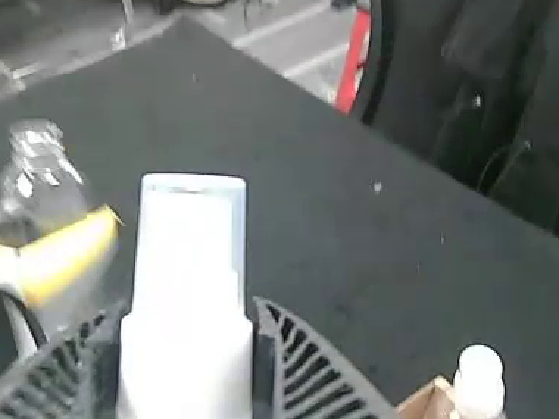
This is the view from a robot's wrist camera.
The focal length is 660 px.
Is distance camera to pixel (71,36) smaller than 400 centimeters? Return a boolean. True
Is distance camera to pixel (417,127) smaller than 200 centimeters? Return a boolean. True
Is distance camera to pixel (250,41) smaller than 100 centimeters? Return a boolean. False
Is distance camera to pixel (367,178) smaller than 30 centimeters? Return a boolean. False
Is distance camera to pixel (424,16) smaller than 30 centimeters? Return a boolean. False
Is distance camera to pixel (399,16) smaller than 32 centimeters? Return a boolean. False
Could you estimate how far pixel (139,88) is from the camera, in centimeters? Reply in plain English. Looking through the camera, pixel (139,88) is about 67.7 centimeters away.
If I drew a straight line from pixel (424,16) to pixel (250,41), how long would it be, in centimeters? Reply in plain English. The segment joining pixel (424,16) and pixel (250,41) has a length of 127.0 centimeters.
